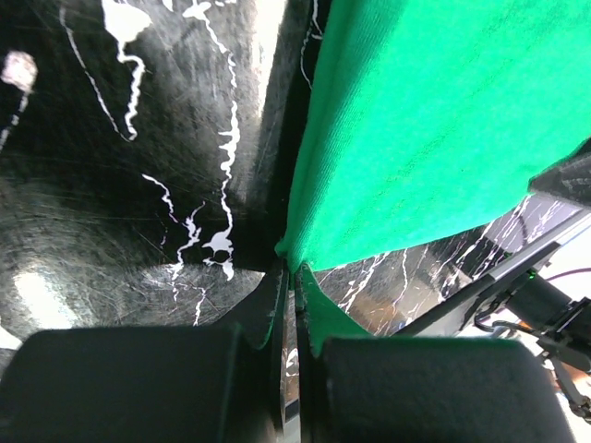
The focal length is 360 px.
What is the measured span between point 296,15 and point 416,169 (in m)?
0.09

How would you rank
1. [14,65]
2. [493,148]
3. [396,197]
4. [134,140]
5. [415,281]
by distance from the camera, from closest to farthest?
[14,65] → [134,140] → [396,197] → [493,148] → [415,281]

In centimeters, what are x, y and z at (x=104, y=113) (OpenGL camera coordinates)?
(-4.1, 2.4, -7.7)

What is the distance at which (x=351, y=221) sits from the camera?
15.5 cm

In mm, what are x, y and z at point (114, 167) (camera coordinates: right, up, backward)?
(-44, 14, -85)

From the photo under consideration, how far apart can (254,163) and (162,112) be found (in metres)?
0.03

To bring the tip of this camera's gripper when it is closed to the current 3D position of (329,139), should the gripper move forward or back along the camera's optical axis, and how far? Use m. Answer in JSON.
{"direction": "back", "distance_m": 0.037}

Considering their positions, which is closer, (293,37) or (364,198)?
(293,37)

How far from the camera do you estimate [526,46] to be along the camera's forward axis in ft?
0.46

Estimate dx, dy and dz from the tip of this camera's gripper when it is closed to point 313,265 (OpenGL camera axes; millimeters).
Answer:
(9, 2, -7)

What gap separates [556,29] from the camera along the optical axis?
0.464 ft

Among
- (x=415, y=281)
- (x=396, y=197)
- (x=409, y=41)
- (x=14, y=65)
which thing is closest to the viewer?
(x=14, y=65)

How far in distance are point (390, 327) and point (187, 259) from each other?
0.764ft

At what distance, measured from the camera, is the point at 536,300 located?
1.511 ft

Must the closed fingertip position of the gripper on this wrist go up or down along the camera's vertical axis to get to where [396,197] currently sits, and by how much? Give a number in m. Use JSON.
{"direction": "up", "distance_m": 0.032}

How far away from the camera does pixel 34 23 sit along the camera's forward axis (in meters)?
0.06

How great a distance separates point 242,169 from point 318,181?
0.03 m

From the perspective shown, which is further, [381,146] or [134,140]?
[381,146]

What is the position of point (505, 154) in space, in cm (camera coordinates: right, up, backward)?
(11.6, 3.9, -19.9)

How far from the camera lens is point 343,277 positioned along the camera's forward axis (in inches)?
7.58

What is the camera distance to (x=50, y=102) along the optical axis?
0.07 m

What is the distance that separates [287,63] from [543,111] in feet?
0.53

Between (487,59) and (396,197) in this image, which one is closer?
(487,59)

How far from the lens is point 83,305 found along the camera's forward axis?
10.5cm

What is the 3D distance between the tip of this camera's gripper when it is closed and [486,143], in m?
0.12

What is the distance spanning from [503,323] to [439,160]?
1.394 ft

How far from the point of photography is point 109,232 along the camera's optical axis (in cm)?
9.5
